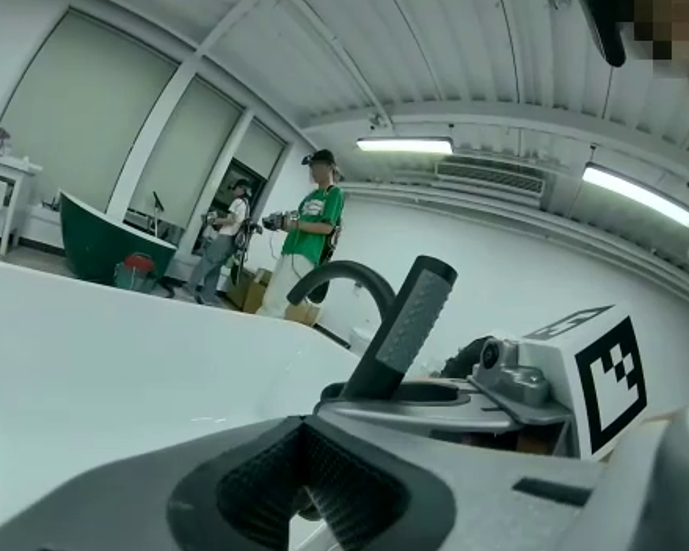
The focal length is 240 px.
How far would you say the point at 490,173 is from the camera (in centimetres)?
259.8

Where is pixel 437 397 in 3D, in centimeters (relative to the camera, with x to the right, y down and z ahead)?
(6.7, 8.3, 15.3)

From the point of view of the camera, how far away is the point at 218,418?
0.835 metres

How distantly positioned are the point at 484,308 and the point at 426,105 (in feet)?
8.123

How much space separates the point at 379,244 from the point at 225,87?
320.3 cm

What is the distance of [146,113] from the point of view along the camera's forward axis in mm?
1874

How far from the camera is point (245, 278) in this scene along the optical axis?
9.717 feet

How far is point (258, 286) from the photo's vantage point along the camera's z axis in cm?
279.4

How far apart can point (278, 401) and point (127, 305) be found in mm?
850

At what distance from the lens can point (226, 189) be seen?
118.60 inches

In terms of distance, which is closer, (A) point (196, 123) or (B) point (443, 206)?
(A) point (196, 123)

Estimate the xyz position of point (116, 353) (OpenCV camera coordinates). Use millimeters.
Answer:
(-684, 229, 495)

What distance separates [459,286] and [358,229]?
1.928 meters

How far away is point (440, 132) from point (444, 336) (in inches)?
100.58

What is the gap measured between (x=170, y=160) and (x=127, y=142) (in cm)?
55.1

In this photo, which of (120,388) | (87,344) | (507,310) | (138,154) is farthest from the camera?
(507,310)

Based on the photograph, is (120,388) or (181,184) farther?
(181,184)

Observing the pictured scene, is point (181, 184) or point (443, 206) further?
point (443, 206)

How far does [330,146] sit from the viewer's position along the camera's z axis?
374.9 cm

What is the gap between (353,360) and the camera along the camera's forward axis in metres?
1.075

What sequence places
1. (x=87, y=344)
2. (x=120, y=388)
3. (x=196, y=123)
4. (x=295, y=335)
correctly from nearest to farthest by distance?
(x=87, y=344), (x=120, y=388), (x=295, y=335), (x=196, y=123)

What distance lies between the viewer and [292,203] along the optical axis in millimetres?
3778

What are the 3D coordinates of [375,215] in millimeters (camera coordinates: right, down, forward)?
(555, -1035, 4173)
